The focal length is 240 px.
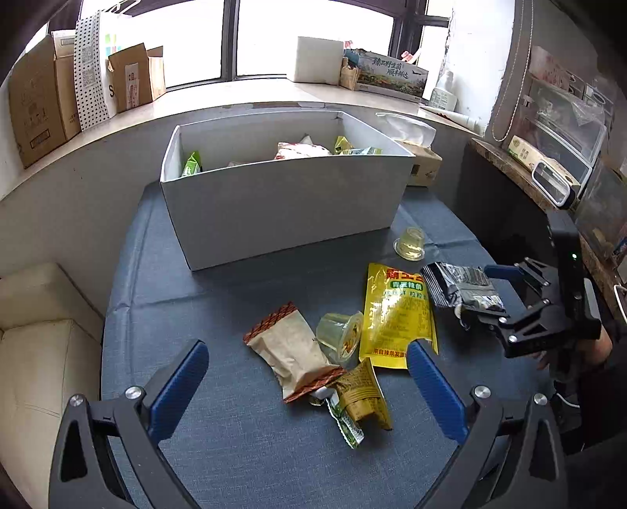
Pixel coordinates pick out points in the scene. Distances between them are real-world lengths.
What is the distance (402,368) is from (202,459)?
7.88 inches

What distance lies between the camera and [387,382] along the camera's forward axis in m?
0.201

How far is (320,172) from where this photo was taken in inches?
9.04

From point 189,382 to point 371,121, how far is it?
1.803 feet

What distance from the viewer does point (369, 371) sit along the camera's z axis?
0.631ft

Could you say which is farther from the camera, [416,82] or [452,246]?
[416,82]

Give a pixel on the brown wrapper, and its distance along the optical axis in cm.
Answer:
(294, 349), 19.8 cm

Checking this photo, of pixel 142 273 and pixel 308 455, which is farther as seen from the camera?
pixel 142 273

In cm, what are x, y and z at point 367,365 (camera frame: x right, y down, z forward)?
(5.1, 8.3, 19.7)

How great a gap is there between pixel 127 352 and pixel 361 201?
1.048 ft

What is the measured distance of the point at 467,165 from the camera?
606mm

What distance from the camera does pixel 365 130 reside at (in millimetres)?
331

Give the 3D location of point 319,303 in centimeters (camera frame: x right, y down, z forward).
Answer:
(1.0, 3.4, 25.3)

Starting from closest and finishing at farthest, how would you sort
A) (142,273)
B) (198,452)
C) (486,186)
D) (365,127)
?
(198,452)
(142,273)
(365,127)
(486,186)

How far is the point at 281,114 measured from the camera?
0.340m

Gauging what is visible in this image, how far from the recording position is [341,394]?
167 mm

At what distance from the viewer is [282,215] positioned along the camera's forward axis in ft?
0.836

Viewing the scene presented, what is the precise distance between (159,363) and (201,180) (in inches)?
6.95
